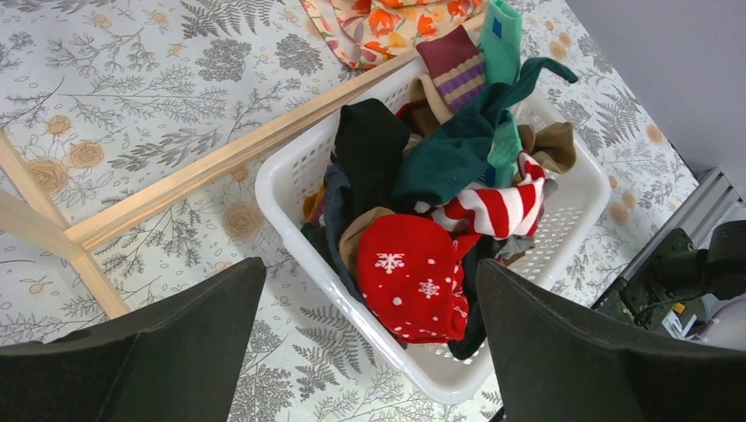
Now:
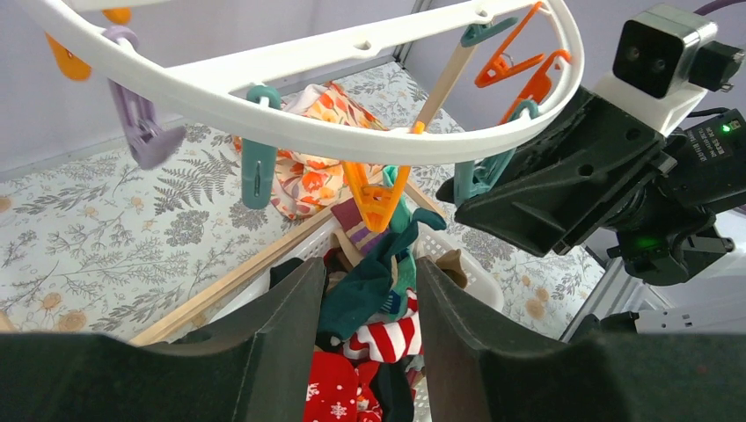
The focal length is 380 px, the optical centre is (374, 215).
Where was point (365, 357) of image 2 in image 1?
[464, 229]
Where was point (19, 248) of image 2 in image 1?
[12, 53]
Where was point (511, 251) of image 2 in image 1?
[599, 146]
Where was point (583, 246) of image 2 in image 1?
[678, 153]
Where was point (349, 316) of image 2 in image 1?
[448, 175]
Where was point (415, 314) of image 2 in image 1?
[539, 181]
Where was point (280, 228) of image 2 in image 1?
[337, 77]
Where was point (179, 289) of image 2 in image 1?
[216, 133]
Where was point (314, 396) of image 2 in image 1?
[397, 268]
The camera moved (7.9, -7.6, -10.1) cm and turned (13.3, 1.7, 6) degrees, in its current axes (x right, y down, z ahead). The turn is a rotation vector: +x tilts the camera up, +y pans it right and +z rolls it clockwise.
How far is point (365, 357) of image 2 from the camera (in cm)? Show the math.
Match in image 1: (464, 229)
Lens distortion: small
Corrected for the turn = (464, 229) rotated by (-13.3, -1.7, -6) degrees = (461, 310)
Parallax in x = 461 - 365 = 96 px
Pixels from centre = 461 - 374 = 87 px
Depth = (focal length * move right - pixels from centre * move ahead) / parallax = (380 * 7.9 - 87 * (-10.1)) / 96 = (3002 - (-878.7)) / 96 = 3880.7 / 96 = 40.4 cm
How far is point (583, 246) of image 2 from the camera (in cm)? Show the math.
Match in image 1: (678, 153)
Lens distortion: small
Corrected for the turn = (678, 153) rotated by (-13.3, -1.7, -6) degrees = (651, 212)
Parallax in x = 651 - 583 = 68 px
Pixels from centre = 651 - 374 = 277 px
Depth = (focal length * move right - pixels from centre * move ahead) / parallax = (380 * 7.9 - 277 * (-10.1)) / 68 = (3002 - (-2797.7)) / 68 = 5799.7 / 68 = 85.3 cm
